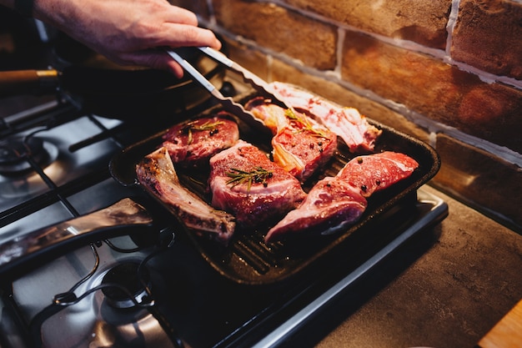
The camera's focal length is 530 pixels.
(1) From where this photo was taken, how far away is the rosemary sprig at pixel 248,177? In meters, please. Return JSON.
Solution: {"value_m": 0.61}
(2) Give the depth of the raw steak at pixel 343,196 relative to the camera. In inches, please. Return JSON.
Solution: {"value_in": 23}
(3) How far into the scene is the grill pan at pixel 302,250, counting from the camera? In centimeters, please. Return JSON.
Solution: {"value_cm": 56}
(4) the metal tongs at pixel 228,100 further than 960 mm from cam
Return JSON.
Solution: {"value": false}
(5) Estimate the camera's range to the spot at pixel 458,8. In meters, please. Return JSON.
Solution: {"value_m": 0.60}
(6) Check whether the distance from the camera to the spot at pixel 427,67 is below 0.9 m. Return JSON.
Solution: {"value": true}
